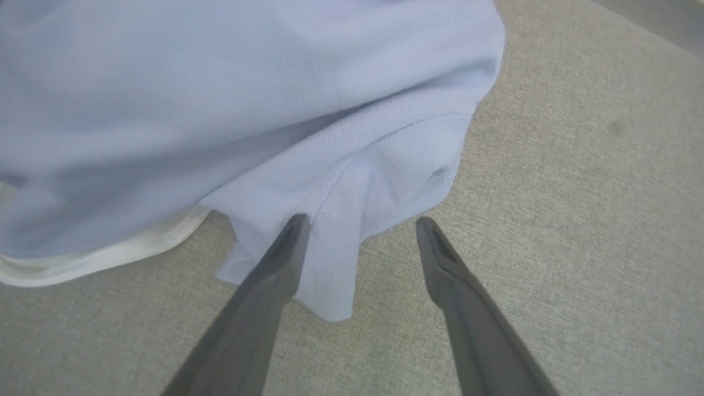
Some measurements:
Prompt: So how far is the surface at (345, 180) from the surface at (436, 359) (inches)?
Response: 4.1 in

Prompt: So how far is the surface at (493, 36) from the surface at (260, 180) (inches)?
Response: 4.2 in

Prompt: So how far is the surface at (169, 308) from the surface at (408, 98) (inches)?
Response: 5.7 in

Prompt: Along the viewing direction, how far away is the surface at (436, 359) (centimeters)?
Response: 13.5 cm

